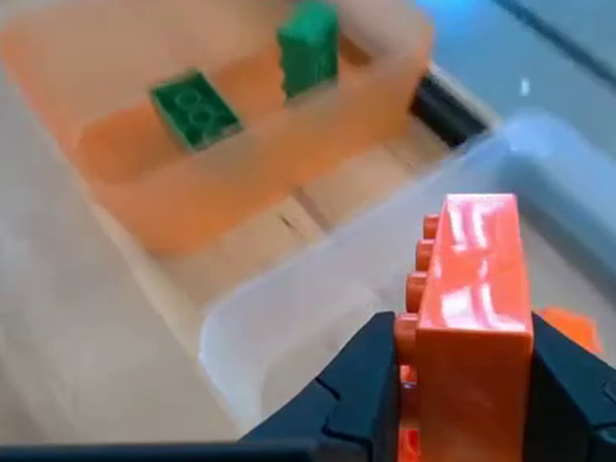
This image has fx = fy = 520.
the spot at <193, 145> observed depth ... 29.0 cm.
nearer to lens (the spot at <514, 69> / the red-orange block at pixel <474, 328>) ... The red-orange block at pixel <474, 328>.
the spot at <97, 424> distance from lens ... 23.1 cm.
range to the spot at <323, 82> ... 29.6 cm.
the spot at <69, 212> depth (from camera) ... 29.2 cm.
